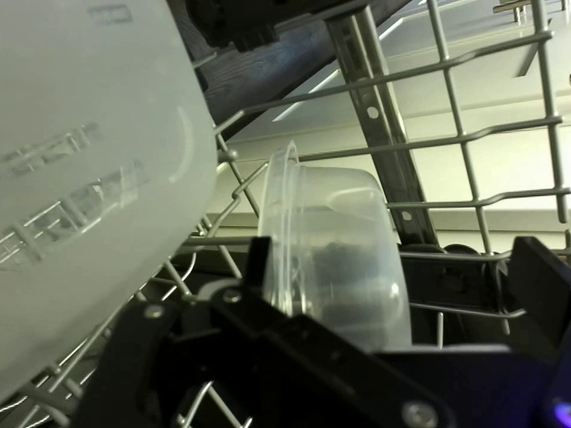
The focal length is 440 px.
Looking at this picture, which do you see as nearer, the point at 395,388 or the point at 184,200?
the point at 395,388

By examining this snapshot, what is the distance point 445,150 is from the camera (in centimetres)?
45.3

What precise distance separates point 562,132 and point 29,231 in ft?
1.47

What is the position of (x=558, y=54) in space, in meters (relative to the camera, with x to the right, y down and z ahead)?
(0.358, -0.210, 0.552)

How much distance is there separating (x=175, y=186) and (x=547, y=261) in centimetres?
11.9

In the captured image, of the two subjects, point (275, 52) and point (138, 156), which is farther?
point (275, 52)

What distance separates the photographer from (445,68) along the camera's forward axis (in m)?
0.22

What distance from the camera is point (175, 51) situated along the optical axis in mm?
149

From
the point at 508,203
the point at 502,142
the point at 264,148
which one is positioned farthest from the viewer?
the point at 264,148

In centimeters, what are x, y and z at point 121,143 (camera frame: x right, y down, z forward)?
(-4.6, -2.0, 12.7)

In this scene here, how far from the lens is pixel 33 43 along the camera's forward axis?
4.42 inches

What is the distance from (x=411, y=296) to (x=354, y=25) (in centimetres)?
19.5

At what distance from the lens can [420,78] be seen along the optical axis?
65.8 cm

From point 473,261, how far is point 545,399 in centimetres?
22.8

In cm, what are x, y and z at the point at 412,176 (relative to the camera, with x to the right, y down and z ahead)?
(8.5, -2.5, 28.6)

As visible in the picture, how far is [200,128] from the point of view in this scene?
0.514 feet

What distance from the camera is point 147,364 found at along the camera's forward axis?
91 millimetres

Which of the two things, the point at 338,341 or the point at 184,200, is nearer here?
the point at 338,341

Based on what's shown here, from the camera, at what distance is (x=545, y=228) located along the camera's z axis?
0.32m

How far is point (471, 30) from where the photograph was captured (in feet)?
2.58

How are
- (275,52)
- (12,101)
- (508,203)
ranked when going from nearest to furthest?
(12,101)
(508,203)
(275,52)

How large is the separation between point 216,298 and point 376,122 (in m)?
0.19

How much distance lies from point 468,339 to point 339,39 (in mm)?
241
